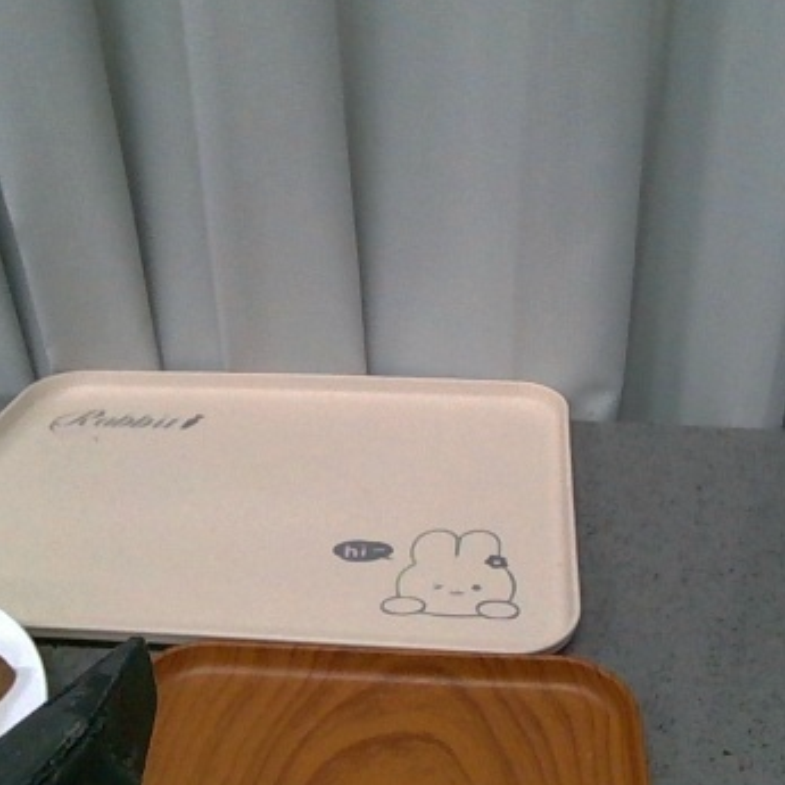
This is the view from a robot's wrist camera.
Are my finger tips less than 20 centimeters off from the wooden tray at (306,763)?
No
